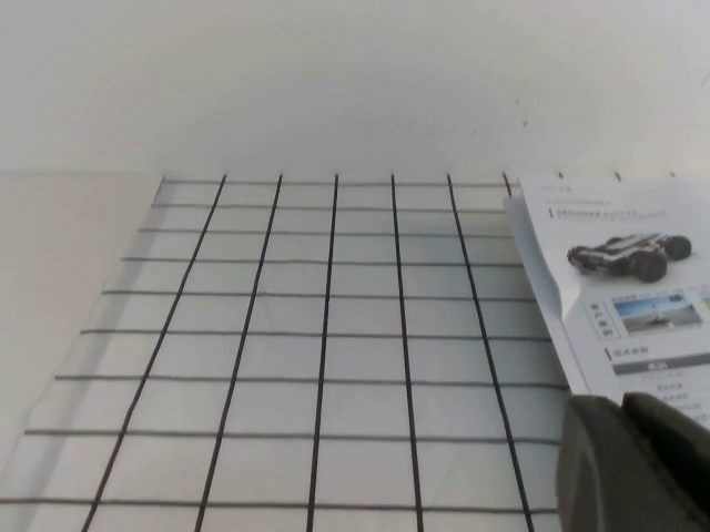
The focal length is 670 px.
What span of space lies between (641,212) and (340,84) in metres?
0.251

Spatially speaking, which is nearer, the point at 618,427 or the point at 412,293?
the point at 618,427

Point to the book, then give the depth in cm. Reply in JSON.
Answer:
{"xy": [622, 300], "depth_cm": 39.0}

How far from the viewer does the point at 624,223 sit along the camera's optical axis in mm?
449

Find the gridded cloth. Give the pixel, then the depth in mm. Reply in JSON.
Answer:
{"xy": [321, 345], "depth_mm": 405}

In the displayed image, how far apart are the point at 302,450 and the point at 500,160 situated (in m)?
0.347

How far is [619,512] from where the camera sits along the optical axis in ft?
0.253

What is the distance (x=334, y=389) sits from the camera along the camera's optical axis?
0.373m

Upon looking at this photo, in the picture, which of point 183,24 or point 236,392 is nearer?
point 236,392

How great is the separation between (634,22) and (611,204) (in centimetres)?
15.7

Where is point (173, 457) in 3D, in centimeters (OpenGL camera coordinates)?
(-8.8, -9.1, -33.4)

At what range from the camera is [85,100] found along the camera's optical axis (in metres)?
0.558

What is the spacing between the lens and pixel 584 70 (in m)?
0.538

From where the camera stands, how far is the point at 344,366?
15.30 inches

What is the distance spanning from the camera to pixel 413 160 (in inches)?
23.02

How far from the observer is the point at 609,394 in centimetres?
33.9

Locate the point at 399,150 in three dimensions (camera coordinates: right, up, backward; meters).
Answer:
(0.042, 0.108, -0.580)

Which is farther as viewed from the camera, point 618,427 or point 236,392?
point 236,392

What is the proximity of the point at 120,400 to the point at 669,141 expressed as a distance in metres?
0.480
